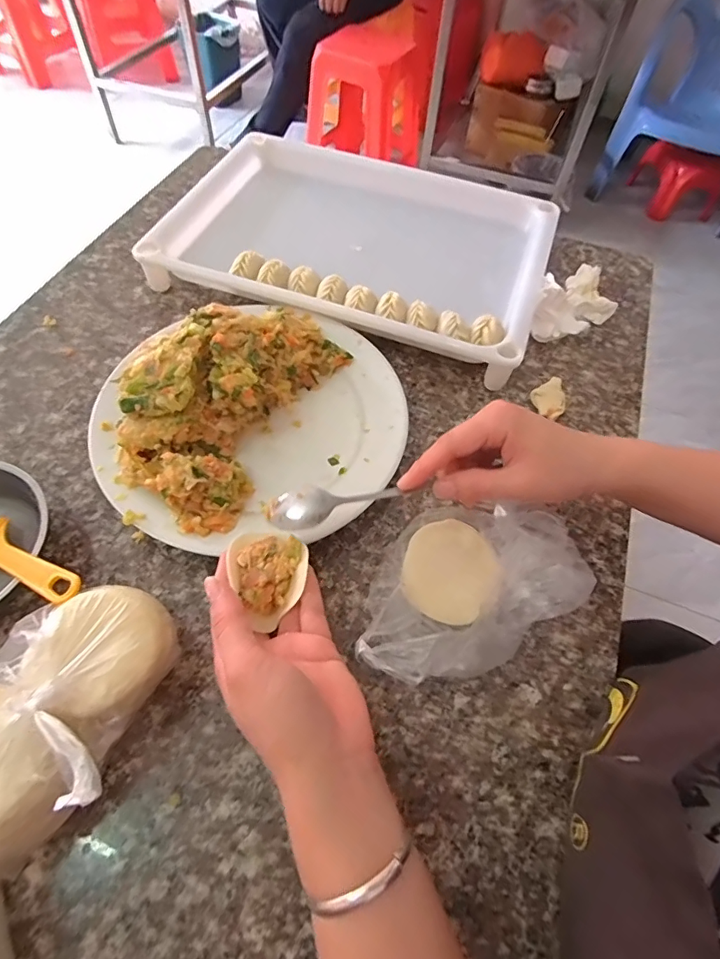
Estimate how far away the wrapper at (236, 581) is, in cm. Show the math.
Edge pixels: (267, 534), (267, 633)
Physical span ≈ 6.6 cm
Span in pixels = 633 - 534 = 99 px
Focal length ≈ 490 px
Distance from the camera = focal length * physical span / span in pixels = 490 * 6.6 / 99 = 32.7 cm
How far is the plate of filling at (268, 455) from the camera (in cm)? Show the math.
Edge pixels: (88, 435), (408, 435)
Physical span ≈ 24.4 cm
Span in pixels = 408 - 88 = 320 px
Distance from the camera = focal length * physical span / span in pixels = 490 * 24.4 / 320 = 37.4 cm
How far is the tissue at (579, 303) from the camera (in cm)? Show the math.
Edge pixels: (530, 328), (618, 305)
Physical span ≈ 9.1 cm
Span in pixels = sqrt((618 - 530)^2 + (328 - 305)^2) = 91 px
Distance from the camera = focal length * physical span / span in pixels = 490 * 9.1 / 91 = 49.0 cm
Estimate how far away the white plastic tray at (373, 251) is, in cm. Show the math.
Edge pixels: (139, 239), (525, 355)
Physical span ≈ 42.7 cm
Span in pixels = sqrt((525 - 139)^2 + (355 - 239)^2) = 403 px
Distance from the camera = focal length * physical span / span in pixels = 490 * 42.7 / 403 = 51.9 cm
